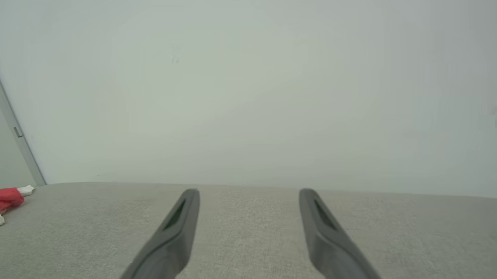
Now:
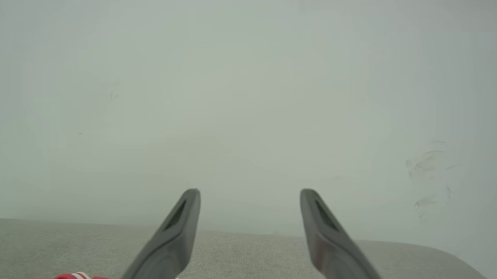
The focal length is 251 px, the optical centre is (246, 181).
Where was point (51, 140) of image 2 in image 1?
[122, 111]
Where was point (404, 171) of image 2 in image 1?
[489, 117]
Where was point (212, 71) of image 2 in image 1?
[271, 24]
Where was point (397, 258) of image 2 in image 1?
[484, 207]
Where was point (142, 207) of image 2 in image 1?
[206, 169]
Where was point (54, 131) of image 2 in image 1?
[124, 102]
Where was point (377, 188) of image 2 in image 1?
[456, 138]
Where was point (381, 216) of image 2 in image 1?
[458, 170]
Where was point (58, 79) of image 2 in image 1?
[124, 51]
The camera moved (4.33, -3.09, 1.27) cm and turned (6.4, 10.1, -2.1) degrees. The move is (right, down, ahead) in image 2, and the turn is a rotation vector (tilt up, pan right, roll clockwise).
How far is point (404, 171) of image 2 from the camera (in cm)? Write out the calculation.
Match in image 1: (489, 117)
Lens distortion: too large to triangulate
Estimated depth ≈ 58.9 cm
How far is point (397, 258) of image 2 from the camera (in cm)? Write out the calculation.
Match in image 1: (484, 207)
Lens distortion: too large to triangulate
Estimated depth ≈ 41.8 cm
